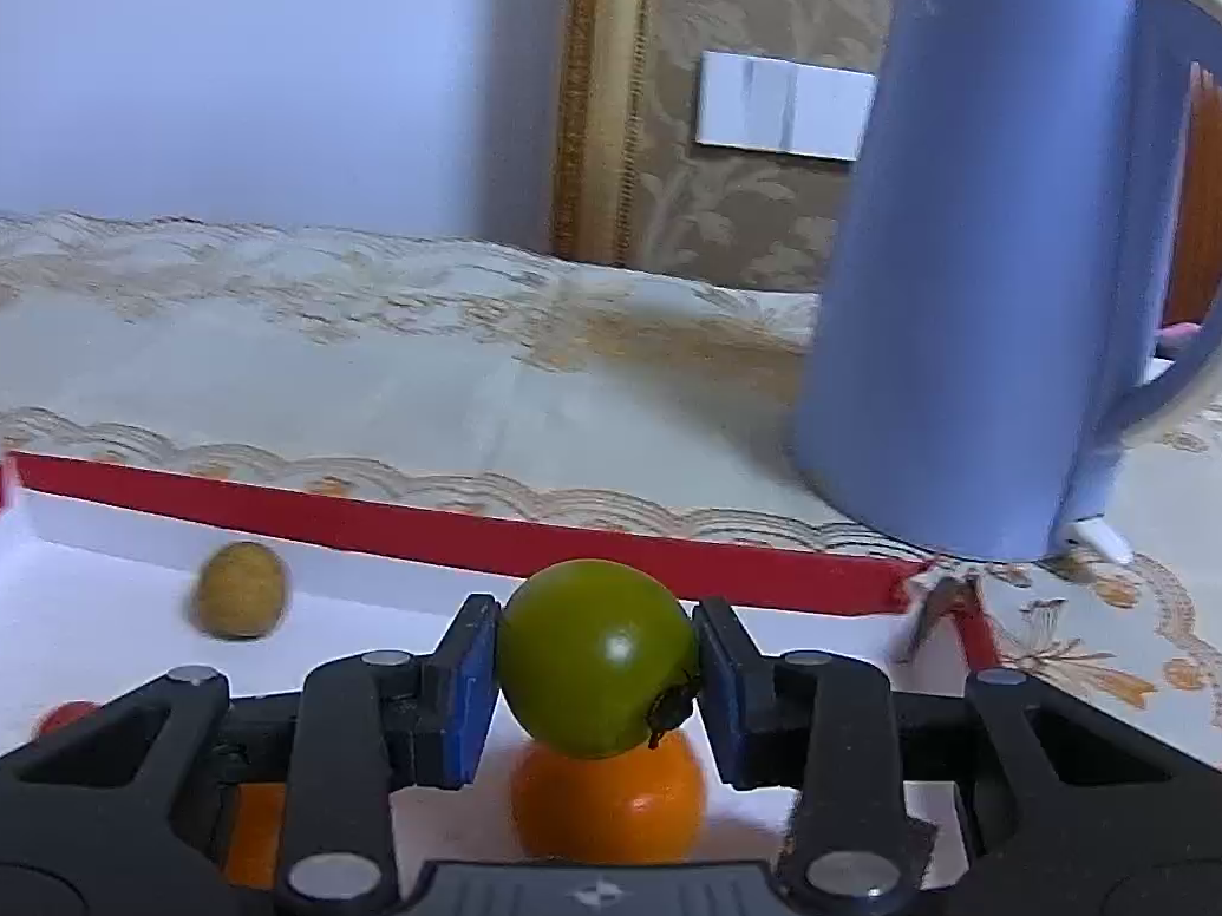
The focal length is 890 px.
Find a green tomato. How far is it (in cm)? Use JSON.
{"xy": [595, 639], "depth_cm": 12.0}
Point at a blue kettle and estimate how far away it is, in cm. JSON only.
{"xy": [975, 393], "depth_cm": 29.8}
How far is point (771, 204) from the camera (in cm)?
84.3
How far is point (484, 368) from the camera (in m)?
0.435
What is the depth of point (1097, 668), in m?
0.261
